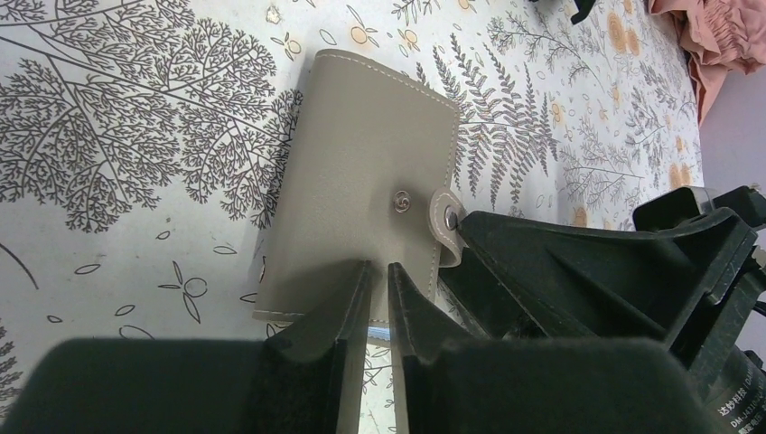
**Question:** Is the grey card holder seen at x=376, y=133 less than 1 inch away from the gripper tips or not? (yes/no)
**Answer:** No.

